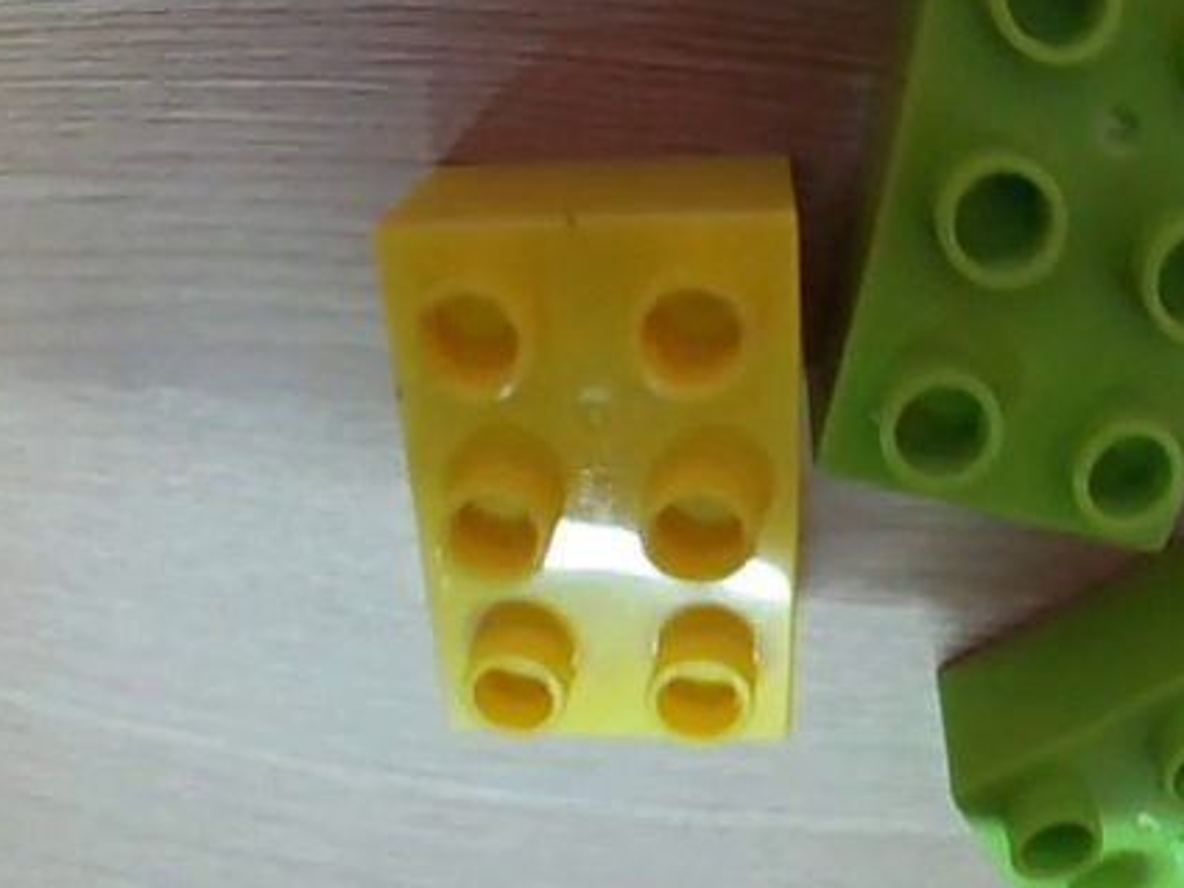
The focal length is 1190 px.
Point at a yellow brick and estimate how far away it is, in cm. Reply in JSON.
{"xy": [596, 442], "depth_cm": 9.0}
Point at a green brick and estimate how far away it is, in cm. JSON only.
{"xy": [1073, 208], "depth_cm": 7.2}
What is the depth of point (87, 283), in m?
0.116
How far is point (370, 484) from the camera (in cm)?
12.0
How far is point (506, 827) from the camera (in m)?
0.138
